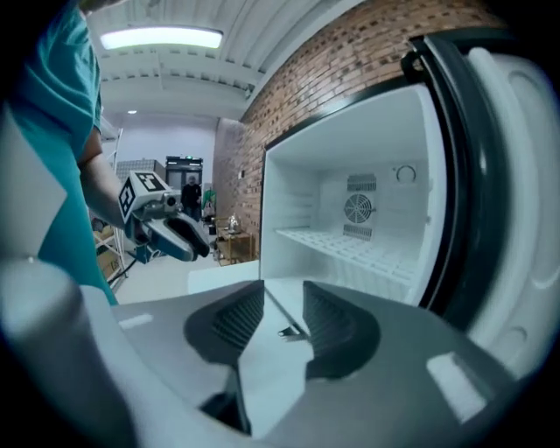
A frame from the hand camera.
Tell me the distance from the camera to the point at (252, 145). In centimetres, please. approximately 141.6 cm
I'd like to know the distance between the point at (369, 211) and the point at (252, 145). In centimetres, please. approximately 150.2 cm
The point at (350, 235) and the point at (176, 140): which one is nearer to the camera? the point at (350, 235)
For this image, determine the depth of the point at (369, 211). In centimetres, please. approximately 30.8 cm
